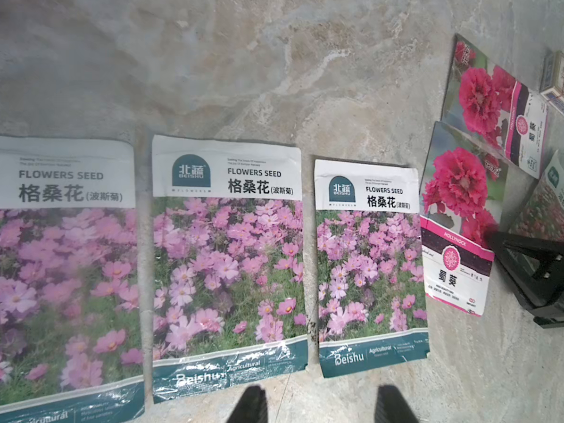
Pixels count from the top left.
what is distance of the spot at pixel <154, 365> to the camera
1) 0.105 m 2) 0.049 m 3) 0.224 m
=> 3
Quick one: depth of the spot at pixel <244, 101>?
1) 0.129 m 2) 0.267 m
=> 2
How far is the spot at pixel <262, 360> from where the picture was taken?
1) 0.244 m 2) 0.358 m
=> 1
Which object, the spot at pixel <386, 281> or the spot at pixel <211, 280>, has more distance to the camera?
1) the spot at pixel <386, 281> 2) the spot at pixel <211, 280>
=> 1
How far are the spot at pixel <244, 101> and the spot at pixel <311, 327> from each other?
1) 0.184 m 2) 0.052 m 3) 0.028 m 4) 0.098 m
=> 1
